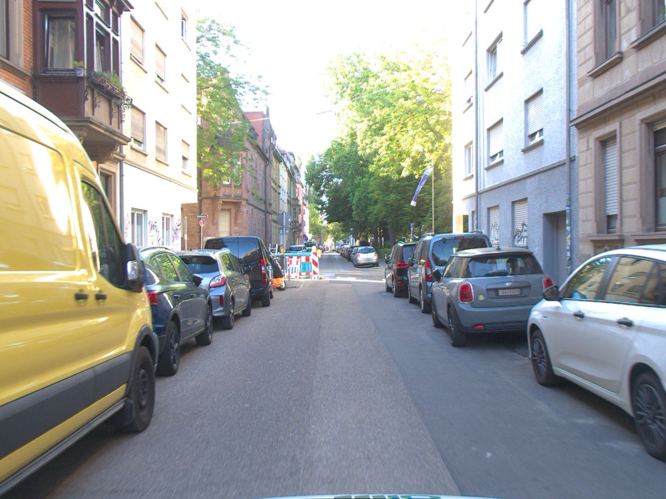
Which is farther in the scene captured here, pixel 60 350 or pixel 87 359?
pixel 87 359

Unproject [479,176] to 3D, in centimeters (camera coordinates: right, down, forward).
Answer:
(565, -269, 2568)

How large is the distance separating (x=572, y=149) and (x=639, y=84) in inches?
154

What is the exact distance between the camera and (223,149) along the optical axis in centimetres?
4344

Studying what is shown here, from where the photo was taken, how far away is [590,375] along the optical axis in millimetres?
6398

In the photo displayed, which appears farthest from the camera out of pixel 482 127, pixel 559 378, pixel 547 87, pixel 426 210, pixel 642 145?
pixel 426 210

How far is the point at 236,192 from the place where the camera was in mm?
42450

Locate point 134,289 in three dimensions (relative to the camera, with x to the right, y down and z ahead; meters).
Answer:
(-1.65, 0.32, 5.66)

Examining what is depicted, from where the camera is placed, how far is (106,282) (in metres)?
4.92

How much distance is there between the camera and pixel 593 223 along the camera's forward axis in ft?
47.9

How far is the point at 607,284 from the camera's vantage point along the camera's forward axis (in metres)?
6.02

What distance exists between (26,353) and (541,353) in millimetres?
5863

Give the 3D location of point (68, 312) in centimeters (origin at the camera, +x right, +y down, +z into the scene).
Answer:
(-162, 37, 417)

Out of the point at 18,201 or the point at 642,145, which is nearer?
the point at 18,201

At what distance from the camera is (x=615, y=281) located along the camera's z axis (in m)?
5.89

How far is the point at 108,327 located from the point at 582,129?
13.1m

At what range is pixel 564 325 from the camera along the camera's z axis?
678 centimetres

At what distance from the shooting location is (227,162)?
40.3 m

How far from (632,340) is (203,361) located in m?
5.76

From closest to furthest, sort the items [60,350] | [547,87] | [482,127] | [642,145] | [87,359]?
1. [60,350]
2. [87,359]
3. [642,145]
4. [547,87]
5. [482,127]

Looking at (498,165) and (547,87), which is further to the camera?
(498,165)

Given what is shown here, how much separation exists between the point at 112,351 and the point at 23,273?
1.53 metres

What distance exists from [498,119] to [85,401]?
2063 centimetres
